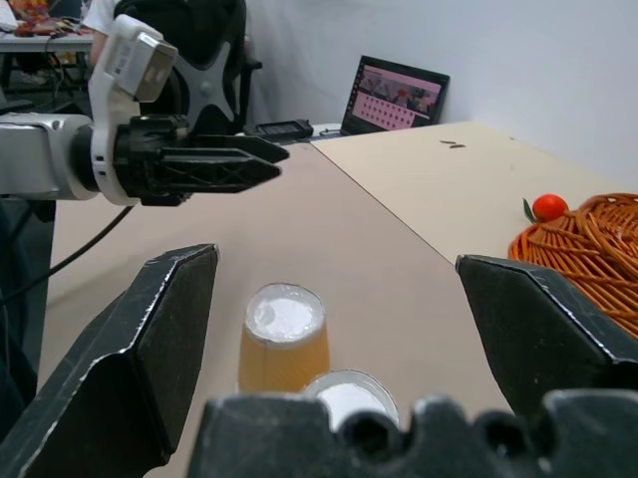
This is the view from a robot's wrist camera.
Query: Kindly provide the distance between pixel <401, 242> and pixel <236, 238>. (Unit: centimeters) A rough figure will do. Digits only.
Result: 19
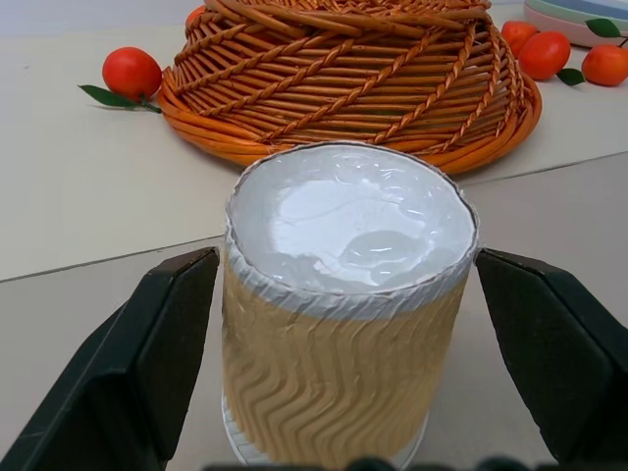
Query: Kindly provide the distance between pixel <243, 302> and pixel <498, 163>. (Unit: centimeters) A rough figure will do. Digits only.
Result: 23
